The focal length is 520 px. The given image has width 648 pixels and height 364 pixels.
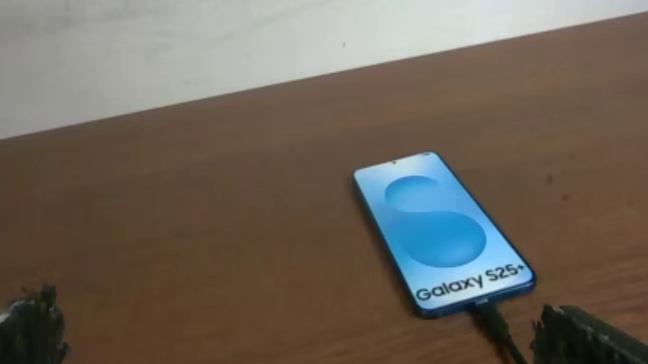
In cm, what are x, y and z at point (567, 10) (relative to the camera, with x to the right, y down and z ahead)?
(30.1, -21.3, 62.8)

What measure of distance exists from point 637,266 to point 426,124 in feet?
0.73

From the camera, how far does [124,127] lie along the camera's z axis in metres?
0.58

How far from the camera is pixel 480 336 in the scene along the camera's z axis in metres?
0.29

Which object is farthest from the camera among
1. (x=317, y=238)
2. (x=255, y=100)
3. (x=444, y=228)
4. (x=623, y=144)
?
(x=255, y=100)

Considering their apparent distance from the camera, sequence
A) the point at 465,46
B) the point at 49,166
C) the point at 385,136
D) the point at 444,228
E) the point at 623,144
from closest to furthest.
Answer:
1. the point at 444,228
2. the point at 623,144
3. the point at 385,136
4. the point at 49,166
5. the point at 465,46

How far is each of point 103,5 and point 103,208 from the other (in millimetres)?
233

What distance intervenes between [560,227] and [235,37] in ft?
1.30

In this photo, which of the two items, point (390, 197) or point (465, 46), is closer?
point (390, 197)

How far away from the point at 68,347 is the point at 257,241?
0.456 feet

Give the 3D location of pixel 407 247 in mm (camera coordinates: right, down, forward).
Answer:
(55, 43, 344)

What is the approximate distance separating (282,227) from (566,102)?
29.8 cm

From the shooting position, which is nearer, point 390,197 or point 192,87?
point 390,197

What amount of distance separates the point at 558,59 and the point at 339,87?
0.24 m

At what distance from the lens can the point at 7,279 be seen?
386mm

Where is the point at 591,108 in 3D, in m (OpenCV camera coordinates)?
(0.245, -0.068, 0.473)

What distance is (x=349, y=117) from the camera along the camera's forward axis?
52.0 centimetres

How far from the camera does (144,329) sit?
0.33 metres

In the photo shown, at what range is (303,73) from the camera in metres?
0.62

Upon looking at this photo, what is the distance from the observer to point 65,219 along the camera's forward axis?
441 mm

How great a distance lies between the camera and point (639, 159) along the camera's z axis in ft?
1.32

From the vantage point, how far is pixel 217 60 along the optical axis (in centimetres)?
58.9

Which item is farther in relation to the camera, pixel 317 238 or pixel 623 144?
pixel 623 144
